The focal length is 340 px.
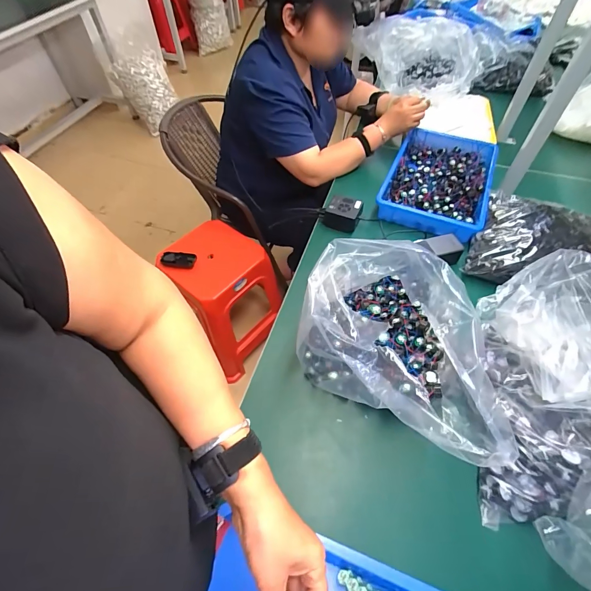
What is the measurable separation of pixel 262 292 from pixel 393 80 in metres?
1.019

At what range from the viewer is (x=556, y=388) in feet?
1.455

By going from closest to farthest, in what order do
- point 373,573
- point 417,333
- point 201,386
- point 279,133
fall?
point 201,386 < point 373,573 < point 417,333 < point 279,133

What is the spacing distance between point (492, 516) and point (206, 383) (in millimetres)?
459

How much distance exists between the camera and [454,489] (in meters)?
0.505

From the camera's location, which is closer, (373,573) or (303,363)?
(373,573)

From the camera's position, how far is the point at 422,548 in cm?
47.8

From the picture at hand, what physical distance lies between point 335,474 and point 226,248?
2.705 ft

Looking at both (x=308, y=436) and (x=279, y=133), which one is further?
(x=279, y=133)

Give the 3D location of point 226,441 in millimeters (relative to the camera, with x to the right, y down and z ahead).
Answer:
(-63, 134, 310)

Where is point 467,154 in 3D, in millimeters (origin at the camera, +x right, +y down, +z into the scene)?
(486, -397, 954)

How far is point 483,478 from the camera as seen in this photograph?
0.496 meters

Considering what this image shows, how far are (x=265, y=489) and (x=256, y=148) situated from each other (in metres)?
0.944

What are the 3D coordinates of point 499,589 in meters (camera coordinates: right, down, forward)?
(0.269, 0.389, 0.448)

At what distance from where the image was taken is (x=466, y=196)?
0.833 meters

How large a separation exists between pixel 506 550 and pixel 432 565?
101 millimetres

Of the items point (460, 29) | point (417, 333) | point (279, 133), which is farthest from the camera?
point (460, 29)

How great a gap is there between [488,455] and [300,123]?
849 mm

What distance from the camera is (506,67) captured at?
1283 millimetres

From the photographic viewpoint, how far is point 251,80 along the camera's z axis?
2.847 feet

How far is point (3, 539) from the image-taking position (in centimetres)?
15.2

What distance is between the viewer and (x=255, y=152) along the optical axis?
3.394 feet

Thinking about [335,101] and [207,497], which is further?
[335,101]
